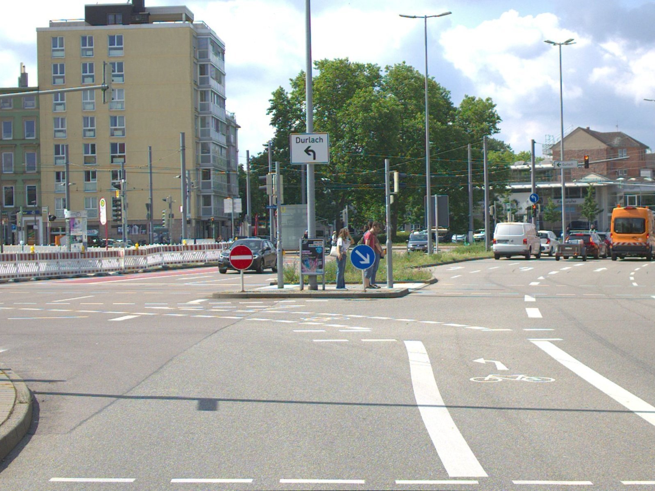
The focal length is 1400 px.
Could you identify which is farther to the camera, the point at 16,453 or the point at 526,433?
the point at 526,433

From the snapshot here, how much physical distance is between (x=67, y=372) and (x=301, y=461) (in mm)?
6501

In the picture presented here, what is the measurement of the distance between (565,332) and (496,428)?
11.0 m

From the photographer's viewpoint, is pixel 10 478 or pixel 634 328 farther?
pixel 634 328

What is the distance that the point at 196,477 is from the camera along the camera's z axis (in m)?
9.01

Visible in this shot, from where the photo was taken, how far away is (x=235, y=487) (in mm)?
8609

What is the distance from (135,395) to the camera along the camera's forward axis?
535 inches

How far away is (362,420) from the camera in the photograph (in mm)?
11801

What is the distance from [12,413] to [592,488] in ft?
15.9

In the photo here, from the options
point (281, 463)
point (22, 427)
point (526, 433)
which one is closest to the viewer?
point (281, 463)

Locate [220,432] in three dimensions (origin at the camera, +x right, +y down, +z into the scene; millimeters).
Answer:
(-844, 1459, 11029)

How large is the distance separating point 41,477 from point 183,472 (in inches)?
35.7

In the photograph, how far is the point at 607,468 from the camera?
938cm

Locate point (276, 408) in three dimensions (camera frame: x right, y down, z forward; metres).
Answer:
(-0.46, 1.45, 12.59)

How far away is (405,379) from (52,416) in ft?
14.8

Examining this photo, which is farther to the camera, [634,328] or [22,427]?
[634,328]

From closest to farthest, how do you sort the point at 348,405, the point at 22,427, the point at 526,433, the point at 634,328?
the point at 22,427, the point at 526,433, the point at 348,405, the point at 634,328

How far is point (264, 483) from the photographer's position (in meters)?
8.78

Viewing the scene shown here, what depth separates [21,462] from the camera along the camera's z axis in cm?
949

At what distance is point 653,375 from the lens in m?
15.4

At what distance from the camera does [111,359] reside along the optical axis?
17092mm

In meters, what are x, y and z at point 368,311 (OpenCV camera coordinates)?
(0.79, 1.27, 26.96)

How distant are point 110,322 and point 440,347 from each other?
22.9 ft
